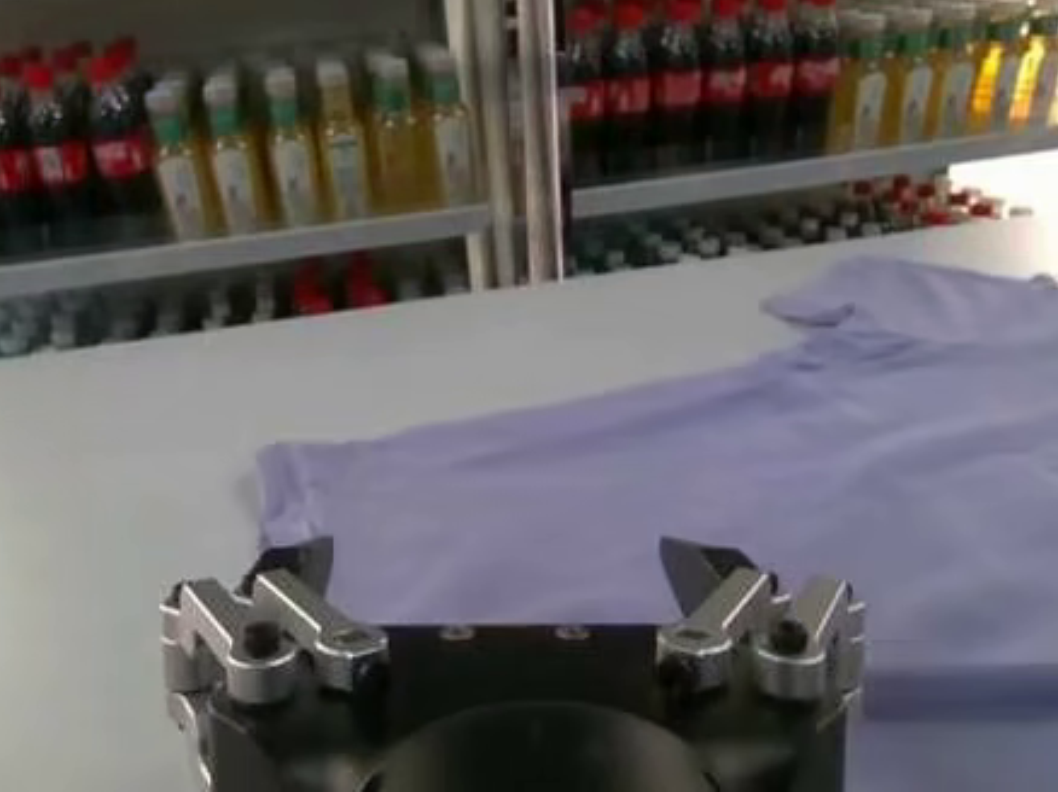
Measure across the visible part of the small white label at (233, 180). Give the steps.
Actual size ≈ 11.1 cm
Edge pixels: (227, 148), (245, 233)
Apparent size = √((245 − 227)² + (233 − 148)²) = 87 px
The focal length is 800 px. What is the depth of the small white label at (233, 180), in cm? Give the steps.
Depth = focal length × actual size ÷ apparent size = 800 × 11.1 ÷ 87 = 102.1 cm
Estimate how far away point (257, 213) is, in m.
1.06
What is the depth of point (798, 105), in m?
1.16
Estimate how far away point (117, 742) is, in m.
0.26
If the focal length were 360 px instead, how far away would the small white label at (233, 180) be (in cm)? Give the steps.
Depth = focal length × actual size ÷ apparent size = 360 × 11.1 ÷ 87 = 45.9 cm
